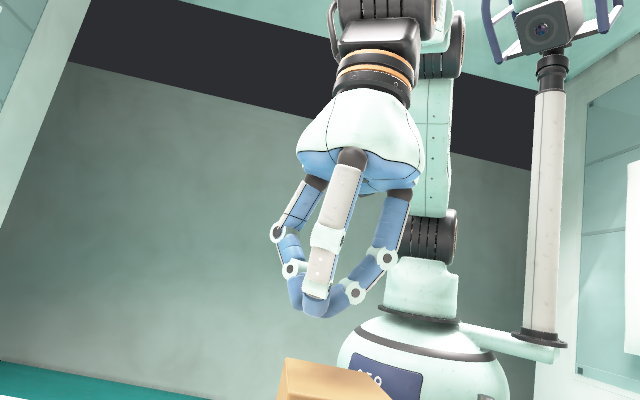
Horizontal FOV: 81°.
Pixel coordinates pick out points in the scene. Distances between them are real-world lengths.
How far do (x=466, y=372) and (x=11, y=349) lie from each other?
11.605 feet

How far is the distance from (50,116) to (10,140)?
1588mm

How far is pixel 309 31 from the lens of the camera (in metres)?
2.48

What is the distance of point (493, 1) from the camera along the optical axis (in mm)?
1958

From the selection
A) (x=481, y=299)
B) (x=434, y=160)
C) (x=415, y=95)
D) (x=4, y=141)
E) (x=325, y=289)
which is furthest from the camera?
(x=481, y=299)

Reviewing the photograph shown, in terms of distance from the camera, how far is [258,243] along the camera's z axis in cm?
325.1

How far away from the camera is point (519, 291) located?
3.42m

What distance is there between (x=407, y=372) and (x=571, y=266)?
1878 mm

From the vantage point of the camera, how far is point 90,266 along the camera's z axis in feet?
10.06

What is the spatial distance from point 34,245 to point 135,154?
1.06 meters

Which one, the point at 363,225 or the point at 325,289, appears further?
the point at 363,225

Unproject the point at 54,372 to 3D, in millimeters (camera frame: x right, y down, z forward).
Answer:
(-2001, 1300, 2848)

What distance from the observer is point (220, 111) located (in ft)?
11.34

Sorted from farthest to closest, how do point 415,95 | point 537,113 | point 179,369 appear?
point 179,369 → point 537,113 → point 415,95

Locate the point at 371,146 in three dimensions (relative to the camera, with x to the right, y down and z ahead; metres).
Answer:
(0.032, -0.033, 0.233)

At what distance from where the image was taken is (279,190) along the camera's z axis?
3.37 meters

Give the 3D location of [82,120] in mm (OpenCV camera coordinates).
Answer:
(-2075, -694, 3301)

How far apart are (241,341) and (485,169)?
2713 mm

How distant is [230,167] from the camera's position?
3.36 meters

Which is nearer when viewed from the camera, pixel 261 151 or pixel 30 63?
pixel 30 63

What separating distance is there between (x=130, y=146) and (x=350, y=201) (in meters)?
3.53

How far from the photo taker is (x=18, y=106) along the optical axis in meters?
1.94

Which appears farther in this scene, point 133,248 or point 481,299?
point 481,299
